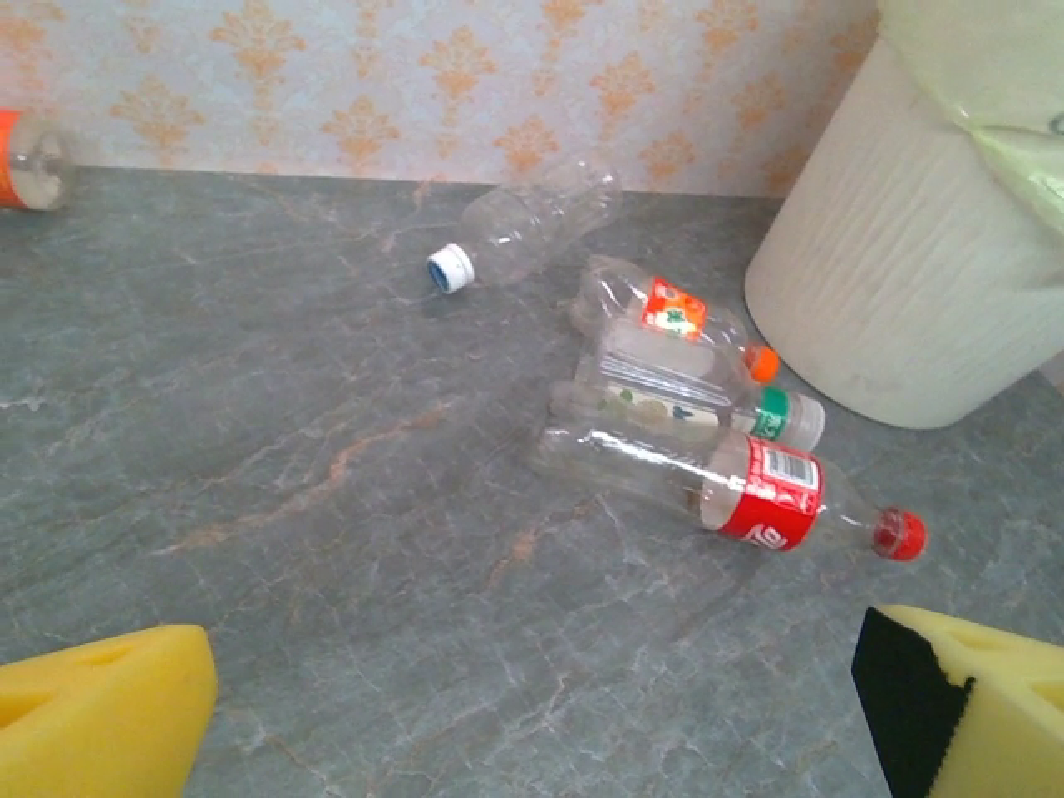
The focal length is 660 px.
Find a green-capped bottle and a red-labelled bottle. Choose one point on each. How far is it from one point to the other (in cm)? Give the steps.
Green-capped bottle: at (685, 398), depth ≈ 40.0 cm
Red-labelled bottle: at (757, 494), depth ≈ 36.0 cm
Difference in the image plane ≈ 6.1 cm
Depth difference = 40.0 - 36.0 = 4.0 cm
Straight-line distance = √(difference in the image plane² + depth difference²) = √(6.1² + 4.0²) = 7.3 cm
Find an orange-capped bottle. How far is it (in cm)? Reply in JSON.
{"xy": [667, 310], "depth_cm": 44.5}
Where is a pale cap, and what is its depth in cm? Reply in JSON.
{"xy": [451, 268], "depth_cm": 45.5}
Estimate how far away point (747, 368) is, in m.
0.428
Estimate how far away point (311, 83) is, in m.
0.478
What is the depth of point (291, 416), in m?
0.380
